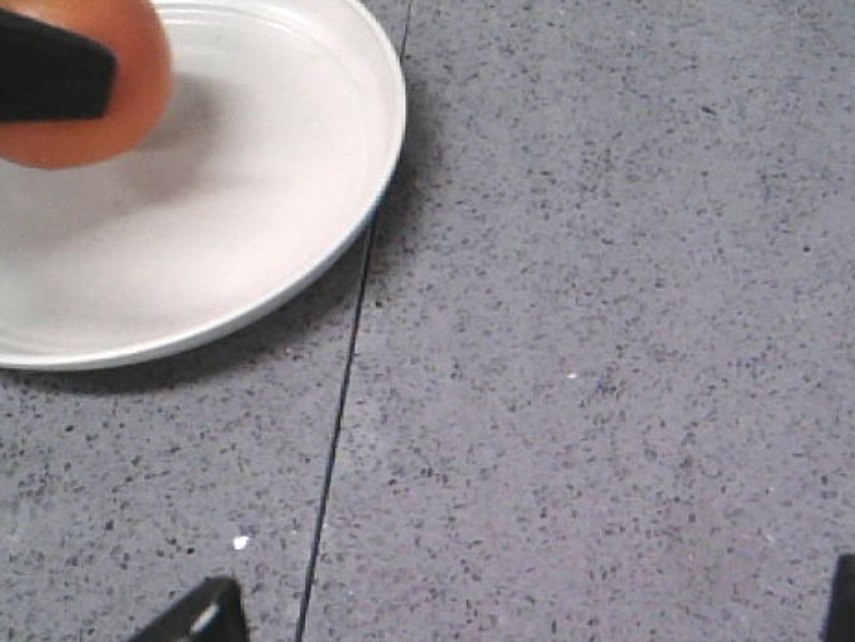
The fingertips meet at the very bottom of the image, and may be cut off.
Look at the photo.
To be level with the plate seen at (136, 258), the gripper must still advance 0.209 metres.
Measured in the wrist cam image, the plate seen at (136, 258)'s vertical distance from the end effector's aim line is 0.003 metres up.
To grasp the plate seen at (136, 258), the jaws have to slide left.
